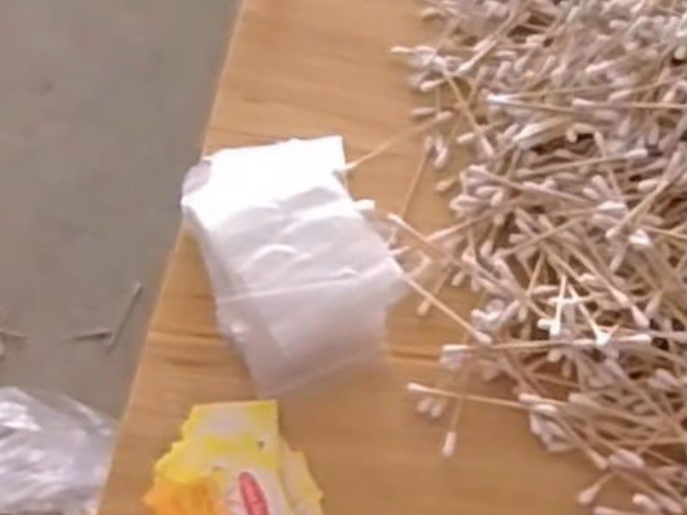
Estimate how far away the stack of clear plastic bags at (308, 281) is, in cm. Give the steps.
Edge pixels: (249, 146), (332, 372)
Real size ≈ 11.6 cm
Size in the image = √((332 − 249)² + (372 − 146)²) = 241 px
Focal length ≈ 1010 px
Depth = focal length × real size ÷ size in the image = 1010 × 11.6 ÷ 241 = 48.6 cm
